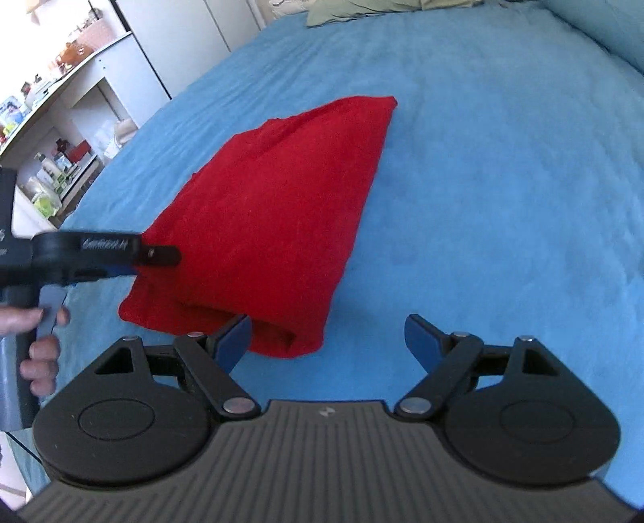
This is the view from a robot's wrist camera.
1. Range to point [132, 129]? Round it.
75 cm
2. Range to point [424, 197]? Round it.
23 cm
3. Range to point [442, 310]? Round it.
17 cm
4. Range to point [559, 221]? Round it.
18 cm
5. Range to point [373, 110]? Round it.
30 cm
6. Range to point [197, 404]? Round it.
6 cm
